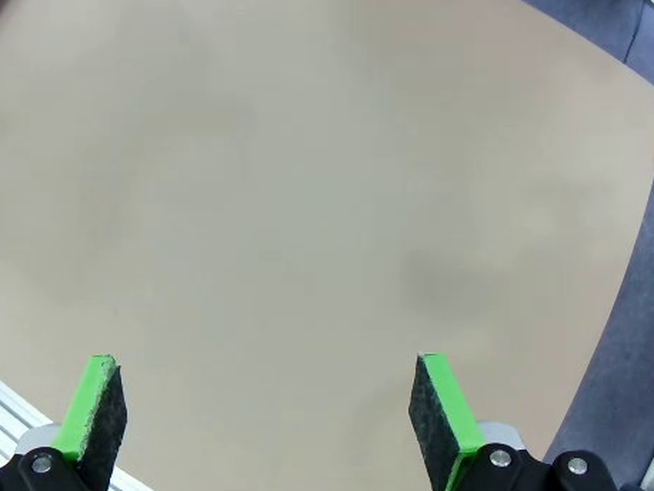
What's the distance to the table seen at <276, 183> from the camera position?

~44.7 centimeters.

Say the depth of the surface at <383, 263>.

~44.3 centimeters.

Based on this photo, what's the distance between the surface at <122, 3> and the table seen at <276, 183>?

~25.8 centimeters.

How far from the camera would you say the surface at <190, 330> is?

~42.9 centimeters.

